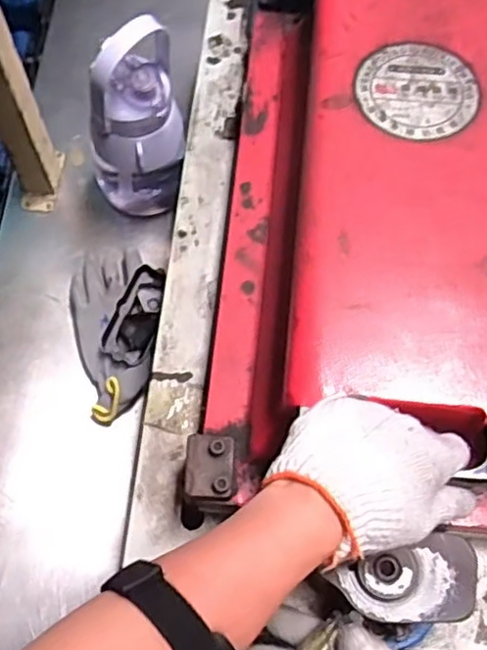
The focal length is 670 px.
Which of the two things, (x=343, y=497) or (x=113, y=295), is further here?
(x=113, y=295)

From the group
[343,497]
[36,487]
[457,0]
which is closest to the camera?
[343,497]

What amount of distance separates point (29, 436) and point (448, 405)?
1.529ft

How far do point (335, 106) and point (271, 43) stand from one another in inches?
7.73

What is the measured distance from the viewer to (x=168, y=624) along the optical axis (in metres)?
0.291

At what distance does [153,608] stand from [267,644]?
8.23 inches

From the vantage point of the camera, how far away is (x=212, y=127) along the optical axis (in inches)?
28.22

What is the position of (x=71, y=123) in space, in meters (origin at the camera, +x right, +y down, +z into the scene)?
(-0.228, -0.262, 0.926)

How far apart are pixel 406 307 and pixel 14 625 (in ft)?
1.590

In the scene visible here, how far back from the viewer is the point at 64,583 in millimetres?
656

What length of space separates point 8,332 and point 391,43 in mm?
493

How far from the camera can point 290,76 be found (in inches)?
26.90

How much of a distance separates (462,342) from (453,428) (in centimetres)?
6.0

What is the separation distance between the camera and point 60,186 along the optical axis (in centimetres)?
86.6

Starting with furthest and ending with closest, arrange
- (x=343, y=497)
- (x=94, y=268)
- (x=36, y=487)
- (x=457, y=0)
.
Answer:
(x=94, y=268), (x=36, y=487), (x=457, y=0), (x=343, y=497)

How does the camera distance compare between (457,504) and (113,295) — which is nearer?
(457,504)

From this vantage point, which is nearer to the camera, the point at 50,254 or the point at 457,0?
the point at 457,0

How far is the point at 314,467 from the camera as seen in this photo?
38.3 cm

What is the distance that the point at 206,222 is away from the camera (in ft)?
2.186

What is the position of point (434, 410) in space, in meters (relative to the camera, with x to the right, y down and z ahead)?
(0.128, 0.058, 0.443)

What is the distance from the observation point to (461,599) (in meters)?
0.450

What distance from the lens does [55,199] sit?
2.815 ft

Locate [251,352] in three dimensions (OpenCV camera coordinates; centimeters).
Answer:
(0.6, 2.4, 54.8)
